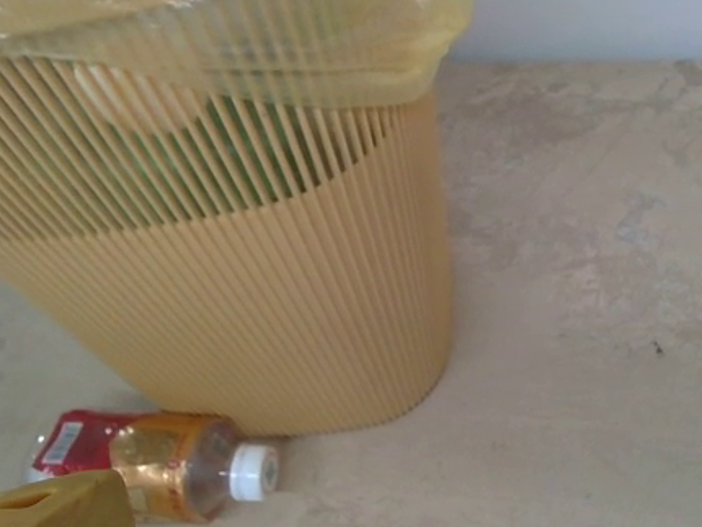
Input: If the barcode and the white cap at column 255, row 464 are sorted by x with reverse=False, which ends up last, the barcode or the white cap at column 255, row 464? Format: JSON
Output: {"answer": "the white cap"}
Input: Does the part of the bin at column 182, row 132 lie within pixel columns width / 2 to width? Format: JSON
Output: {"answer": "no"}
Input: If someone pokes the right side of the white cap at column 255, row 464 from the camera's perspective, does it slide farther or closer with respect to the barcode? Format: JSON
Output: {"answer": "closer"}
